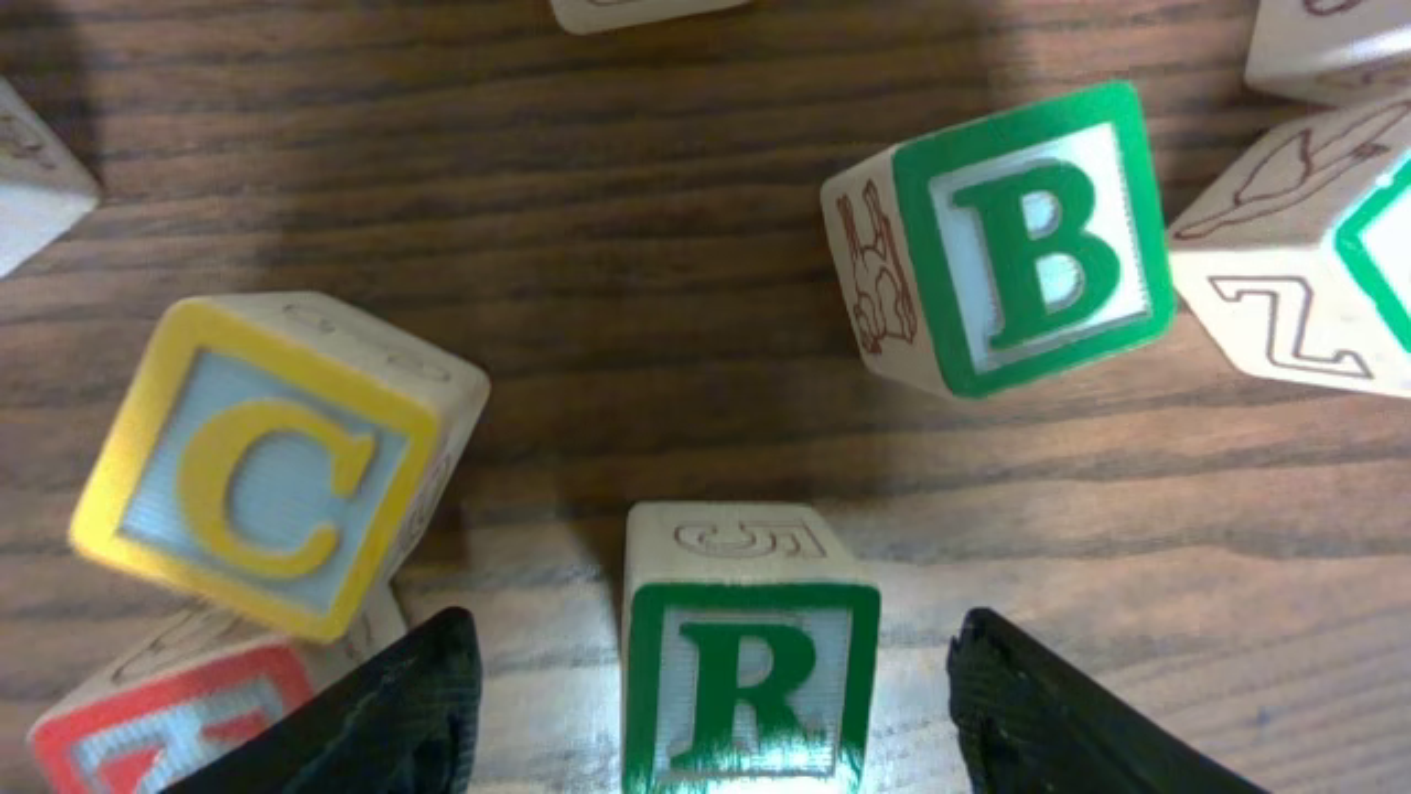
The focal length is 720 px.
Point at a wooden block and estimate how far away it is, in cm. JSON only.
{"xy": [1290, 263], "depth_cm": 9.1}
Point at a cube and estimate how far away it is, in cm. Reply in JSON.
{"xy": [997, 228], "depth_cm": 8.0}
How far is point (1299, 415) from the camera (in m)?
0.123
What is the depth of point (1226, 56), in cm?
11.1
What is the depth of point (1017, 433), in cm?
11.7
